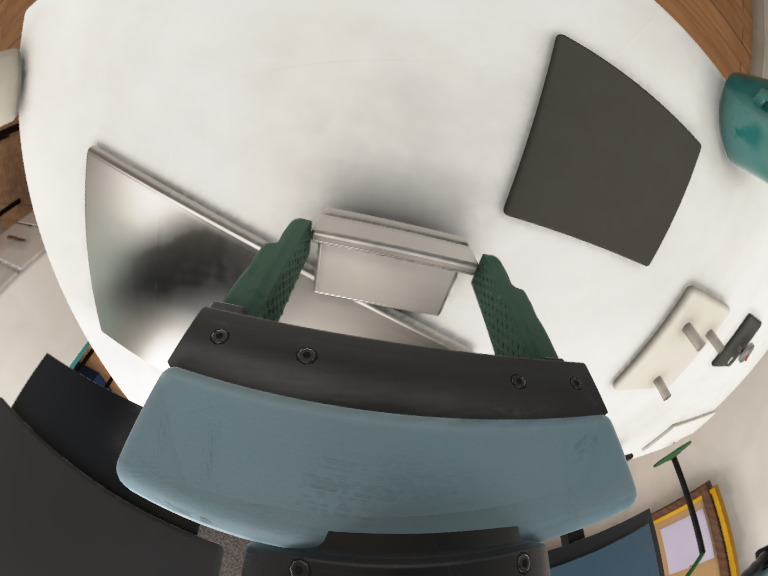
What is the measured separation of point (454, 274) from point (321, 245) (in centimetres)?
8.3

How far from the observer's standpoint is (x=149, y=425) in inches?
1.42

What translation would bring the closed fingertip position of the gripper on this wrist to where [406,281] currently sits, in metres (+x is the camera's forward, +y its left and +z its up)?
(0.031, -0.008, -0.015)

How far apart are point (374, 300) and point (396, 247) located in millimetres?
58

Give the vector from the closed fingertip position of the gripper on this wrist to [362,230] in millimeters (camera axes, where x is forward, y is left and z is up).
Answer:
(-3, 18, 11)

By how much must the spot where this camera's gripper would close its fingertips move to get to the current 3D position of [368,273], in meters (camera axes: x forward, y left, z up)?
(0.028, 0.016, -0.010)

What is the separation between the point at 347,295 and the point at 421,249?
6.7 centimetres

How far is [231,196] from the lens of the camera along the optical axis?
0.587ft

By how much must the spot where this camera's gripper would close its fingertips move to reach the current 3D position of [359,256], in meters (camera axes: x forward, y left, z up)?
(0.021, 0.021, 0.000)

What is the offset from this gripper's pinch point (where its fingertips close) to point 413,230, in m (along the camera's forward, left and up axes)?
(0.012, -0.010, 0.014)

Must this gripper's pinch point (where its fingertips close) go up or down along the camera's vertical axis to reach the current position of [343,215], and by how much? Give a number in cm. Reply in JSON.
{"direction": "up", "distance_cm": 2.2}

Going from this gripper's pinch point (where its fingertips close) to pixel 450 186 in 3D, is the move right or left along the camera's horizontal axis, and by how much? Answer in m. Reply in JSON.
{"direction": "right", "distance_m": 0.035}

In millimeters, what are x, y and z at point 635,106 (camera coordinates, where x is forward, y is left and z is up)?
(116, -170, 123)

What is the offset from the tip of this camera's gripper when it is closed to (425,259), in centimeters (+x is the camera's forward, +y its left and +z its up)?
(-0.6, -1.4, -0.4)

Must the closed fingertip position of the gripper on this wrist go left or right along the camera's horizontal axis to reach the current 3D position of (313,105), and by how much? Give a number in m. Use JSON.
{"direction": "left", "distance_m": 0.048}

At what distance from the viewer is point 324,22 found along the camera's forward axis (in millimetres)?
114

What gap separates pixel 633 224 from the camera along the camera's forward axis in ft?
0.55

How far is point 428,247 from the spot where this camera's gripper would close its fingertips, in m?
0.02

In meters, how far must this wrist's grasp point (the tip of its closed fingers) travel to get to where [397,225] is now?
0.02

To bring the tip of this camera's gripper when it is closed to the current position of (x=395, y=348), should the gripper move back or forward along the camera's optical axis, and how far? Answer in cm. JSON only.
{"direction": "back", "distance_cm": 8.5}
